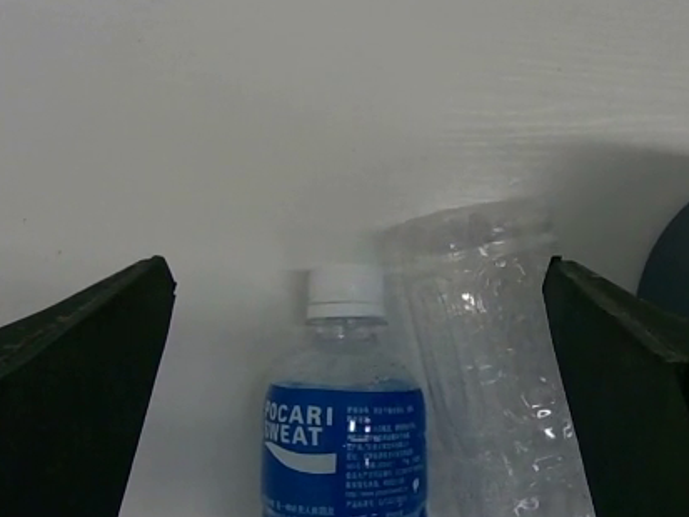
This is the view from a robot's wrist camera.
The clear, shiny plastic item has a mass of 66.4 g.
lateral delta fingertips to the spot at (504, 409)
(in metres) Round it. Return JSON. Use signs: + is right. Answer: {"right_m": 0.06}
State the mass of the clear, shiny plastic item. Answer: 66.4 g
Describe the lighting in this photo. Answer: The lighting is dim, leaving the scene grey and the edges dark.
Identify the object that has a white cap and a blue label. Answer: It is a plastic bottle of Pocari Sweat.
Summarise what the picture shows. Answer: A Pocari Sweat bottle and a clear, shiny plastic item lie on a pale surface between two dark gripper fingers, with part of a dark rounded object at the right edge.
